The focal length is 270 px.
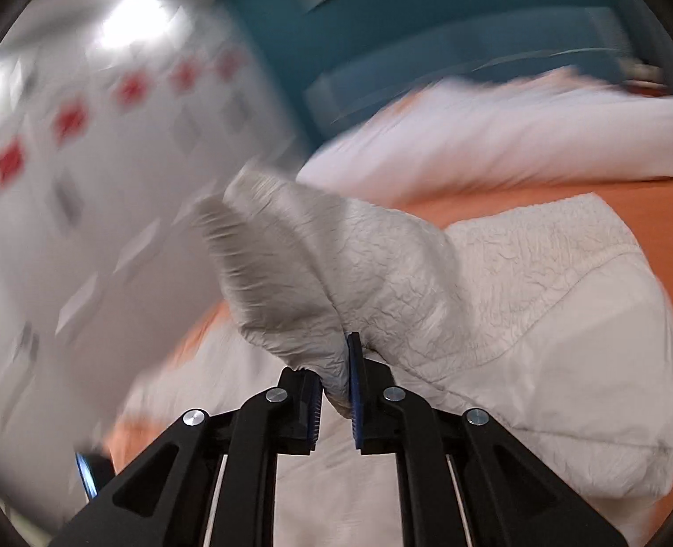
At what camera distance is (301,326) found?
0.10 m

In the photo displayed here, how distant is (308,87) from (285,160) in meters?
0.60

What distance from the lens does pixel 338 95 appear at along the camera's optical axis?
4.674 feet

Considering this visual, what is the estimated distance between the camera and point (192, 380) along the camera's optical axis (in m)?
0.35

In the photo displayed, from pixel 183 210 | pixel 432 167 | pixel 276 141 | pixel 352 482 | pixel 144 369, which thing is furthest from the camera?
pixel 276 141

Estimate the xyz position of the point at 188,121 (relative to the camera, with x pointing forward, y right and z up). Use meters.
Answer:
(1.270, -0.888, 0.918)

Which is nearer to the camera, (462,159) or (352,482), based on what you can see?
(352,482)

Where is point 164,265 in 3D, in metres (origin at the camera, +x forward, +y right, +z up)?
(1.175, -0.868, 0.044)

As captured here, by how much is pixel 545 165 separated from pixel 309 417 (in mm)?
600

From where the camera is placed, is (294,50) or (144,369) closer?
(144,369)

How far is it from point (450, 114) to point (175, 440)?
68.6 cm

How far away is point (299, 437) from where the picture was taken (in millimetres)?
62

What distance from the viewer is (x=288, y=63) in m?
1.44

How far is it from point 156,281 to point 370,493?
4.418 ft

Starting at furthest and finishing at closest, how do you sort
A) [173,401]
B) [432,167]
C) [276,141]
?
[276,141] > [432,167] > [173,401]

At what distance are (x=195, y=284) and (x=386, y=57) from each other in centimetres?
164.6

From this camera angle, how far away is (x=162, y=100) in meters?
1.11

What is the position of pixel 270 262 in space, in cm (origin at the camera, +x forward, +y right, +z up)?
(10.6, -2.6, 0.4)

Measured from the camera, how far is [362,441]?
0.201 ft

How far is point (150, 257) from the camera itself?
43.76 inches

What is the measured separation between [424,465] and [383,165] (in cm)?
68.6

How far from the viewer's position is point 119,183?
0.97 metres

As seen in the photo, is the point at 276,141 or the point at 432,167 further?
the point at 276,141
